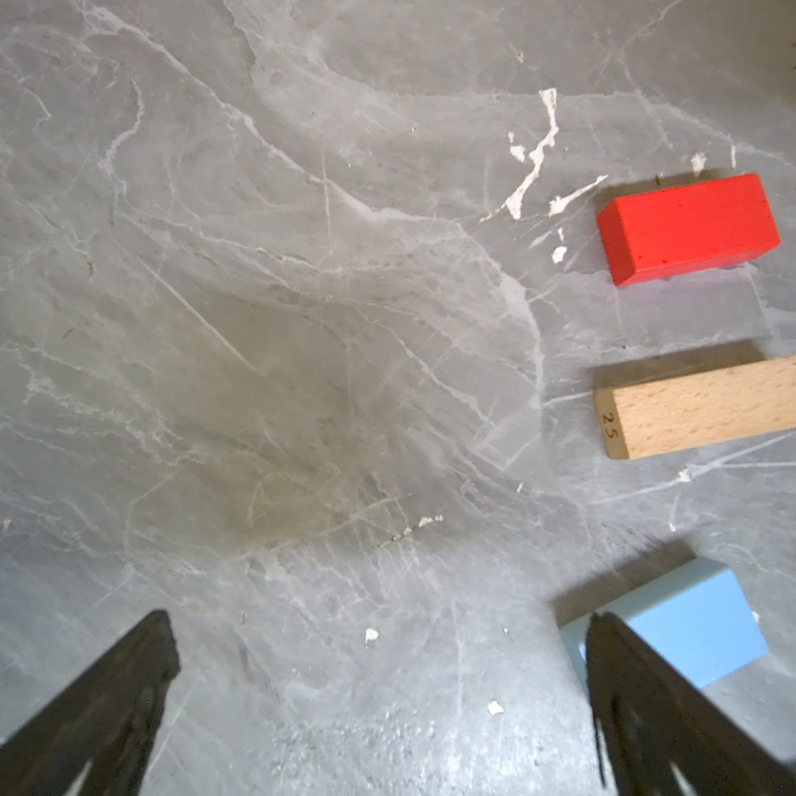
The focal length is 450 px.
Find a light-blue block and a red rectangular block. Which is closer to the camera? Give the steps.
Light-blue block: pixel (686, 611), depth ≈ 14.9 cm
Red rectangular block: pixel (696, 227), depth ≈ 17.0 cm
Depths: 14.9 < 17.0
Answer: light-blue block
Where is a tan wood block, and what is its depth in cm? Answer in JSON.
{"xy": [682, 412], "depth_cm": 16.0}
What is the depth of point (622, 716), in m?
0.083
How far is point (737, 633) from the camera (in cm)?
14.8
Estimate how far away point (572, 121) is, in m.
0.192
